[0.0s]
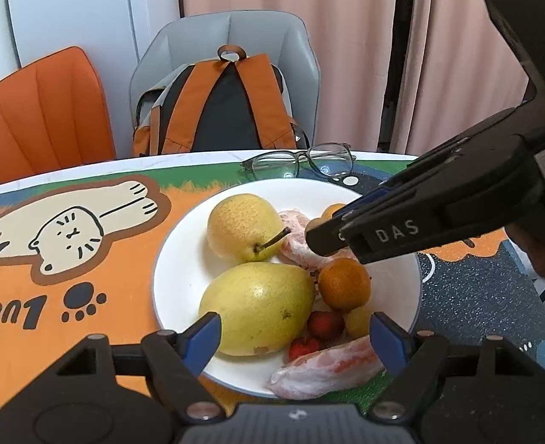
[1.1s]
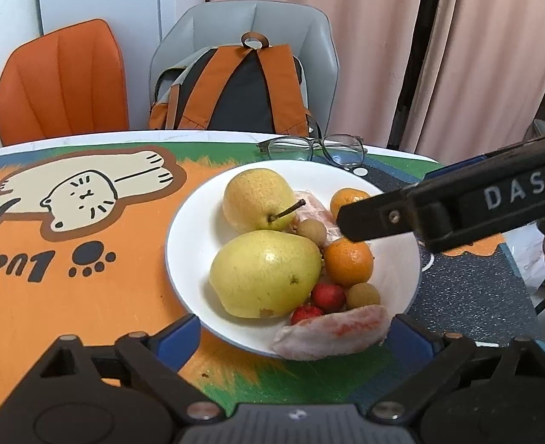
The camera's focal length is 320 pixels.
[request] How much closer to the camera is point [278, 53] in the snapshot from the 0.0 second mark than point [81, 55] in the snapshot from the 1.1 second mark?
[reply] 10.7 cm
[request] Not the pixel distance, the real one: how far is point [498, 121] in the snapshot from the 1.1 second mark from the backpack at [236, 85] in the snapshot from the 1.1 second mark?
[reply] about 154.5 cm
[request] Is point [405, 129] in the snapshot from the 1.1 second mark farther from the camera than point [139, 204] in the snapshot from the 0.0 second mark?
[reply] yep
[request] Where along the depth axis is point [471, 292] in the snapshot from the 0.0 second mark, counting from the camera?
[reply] about 24.7 cm
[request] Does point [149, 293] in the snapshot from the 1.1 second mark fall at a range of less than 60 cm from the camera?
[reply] yep
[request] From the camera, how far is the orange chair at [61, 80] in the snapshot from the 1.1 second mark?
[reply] about 78.9 cm
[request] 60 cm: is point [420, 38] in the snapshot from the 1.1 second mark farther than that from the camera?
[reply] yep
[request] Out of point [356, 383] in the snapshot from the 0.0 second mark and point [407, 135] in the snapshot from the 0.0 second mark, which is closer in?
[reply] point [356, 383] in the snapshot from the 0.0 second mark
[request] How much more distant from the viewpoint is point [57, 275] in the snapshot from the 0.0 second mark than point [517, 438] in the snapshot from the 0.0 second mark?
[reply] about 24.8 cm
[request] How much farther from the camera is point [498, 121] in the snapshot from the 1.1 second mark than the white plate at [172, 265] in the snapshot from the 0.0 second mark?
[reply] 113.1 cm
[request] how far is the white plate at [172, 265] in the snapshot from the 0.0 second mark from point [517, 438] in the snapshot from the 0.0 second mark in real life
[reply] about 24.3 cm
